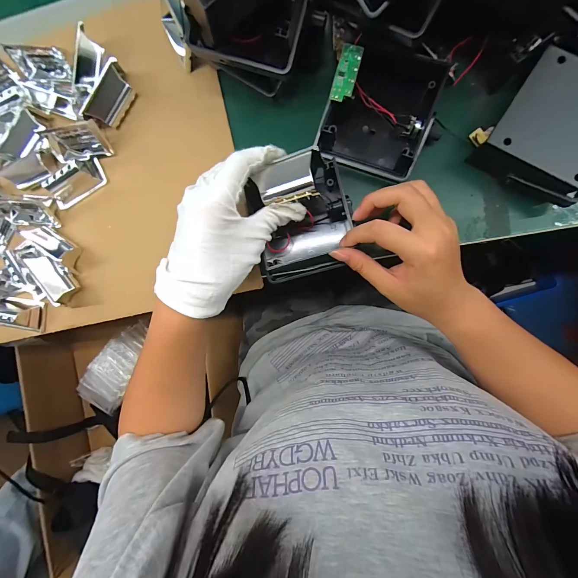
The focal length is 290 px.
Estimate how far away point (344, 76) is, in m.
0.241
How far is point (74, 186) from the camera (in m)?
0.302
